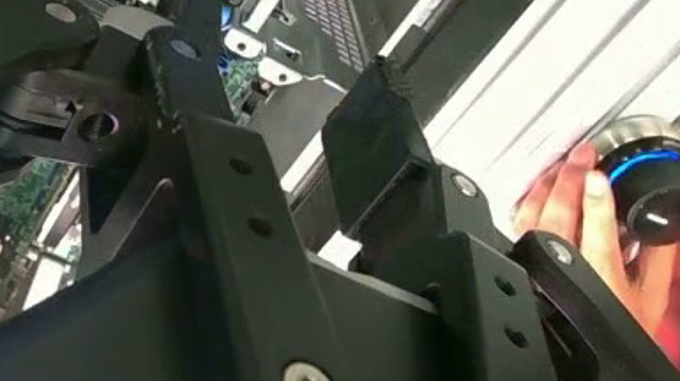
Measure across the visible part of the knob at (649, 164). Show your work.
Actual size: about 7.6 cm
Edge pixels: (635, 117), (672, 242)
Size in the image = sqrt((672 - 635)^2 + (242 - 117)^2) = 130 px
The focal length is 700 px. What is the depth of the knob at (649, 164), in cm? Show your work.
Depth = focal length * actual size / size in the image = 700 * 7.6 / 130 = 40.9 cm
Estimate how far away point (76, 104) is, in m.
0.107
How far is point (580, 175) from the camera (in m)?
0.418
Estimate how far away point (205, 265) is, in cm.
7.4
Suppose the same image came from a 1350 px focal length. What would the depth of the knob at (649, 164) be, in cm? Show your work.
Depth = focal length * actual size / size in the image = 1350 * 7.6 / 130 = 78.9 cm
